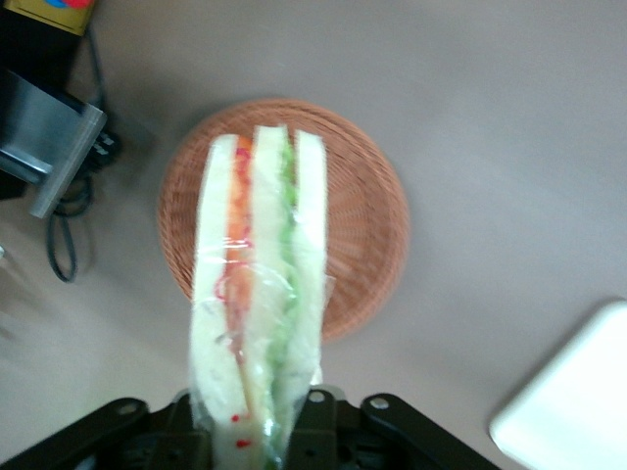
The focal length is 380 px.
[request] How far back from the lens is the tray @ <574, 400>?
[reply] 20.0 in
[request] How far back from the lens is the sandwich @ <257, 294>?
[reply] 4.6 in
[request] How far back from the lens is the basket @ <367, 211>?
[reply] 18.4 in
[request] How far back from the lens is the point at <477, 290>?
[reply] 19.2 in
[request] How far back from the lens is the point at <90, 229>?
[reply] 20.9 in
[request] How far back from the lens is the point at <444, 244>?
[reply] 18.8 in
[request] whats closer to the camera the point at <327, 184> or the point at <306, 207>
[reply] the point at <306, 207>
